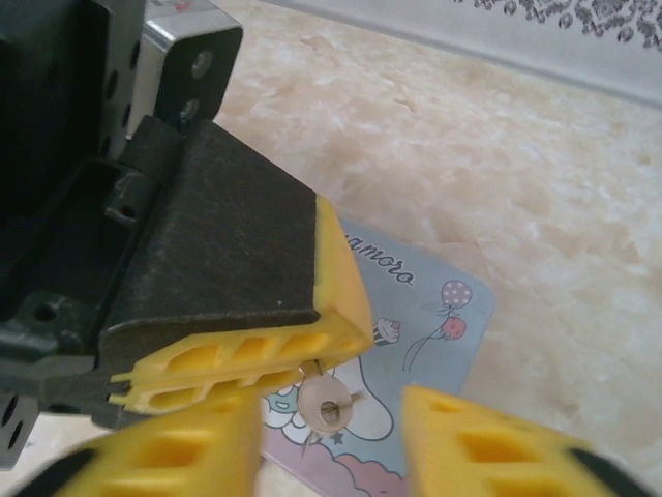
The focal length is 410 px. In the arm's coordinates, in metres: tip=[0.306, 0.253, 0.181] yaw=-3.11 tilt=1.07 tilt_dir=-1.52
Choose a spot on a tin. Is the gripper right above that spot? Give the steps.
Tin: pixel (440, 311)
Spot straight below the gripper: (339, 468)
Error right in the picture ≈ 0.053 m
Error up in the picture ≈ 0.071 m
Picture right, in the arm's axes = (cos(yaw), sin(yaw)) = (cos(-3.11), sin(-3.11)) = (-1.000, -0.032)
Picture up, in the arm's axes = (-sin(yaw), cos(yaw)) = (0.032, -1.000)
Move = error right × picture right + error up × picture up = 0.053 × (-1.000, -0.032) + 0.071 × (0.032, -1.000) = (-0.051, -0.073) m
Target = tip + move = (0.306, 0.253) + (-0.051, -0.073) = (0.255, 0.180) m
Distance to move = √((-0.051)² + (-0.073)²) = 0.089 m
Lined up (within 0.02 m)? 0.089 ≥ 0.02, so no
